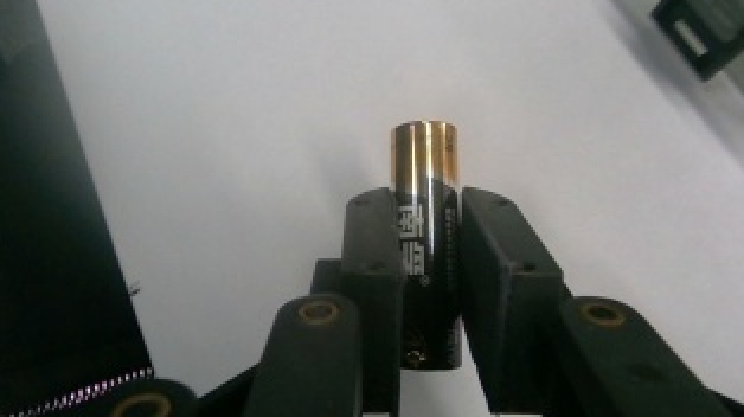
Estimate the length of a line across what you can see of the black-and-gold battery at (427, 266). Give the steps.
True size ≈ 4.7 cm
Opposite edges: (422, 121), (431, 367)
Size in pixels = √((431 - 422)² + (367 - 121)²) = 246 px
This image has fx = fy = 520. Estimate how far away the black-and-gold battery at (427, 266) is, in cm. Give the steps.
Distance = focal length × true size / size in pixels = 520 × 4.7 / 246 = 9.9 cm
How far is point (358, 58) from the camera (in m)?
0.166
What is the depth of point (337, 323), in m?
0.070
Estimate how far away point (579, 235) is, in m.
0.145
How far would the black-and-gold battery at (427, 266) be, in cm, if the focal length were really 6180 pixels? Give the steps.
Distance = focal length × true size / size in pixels = 6180 × 4.7 / 246 = 118.1 cm
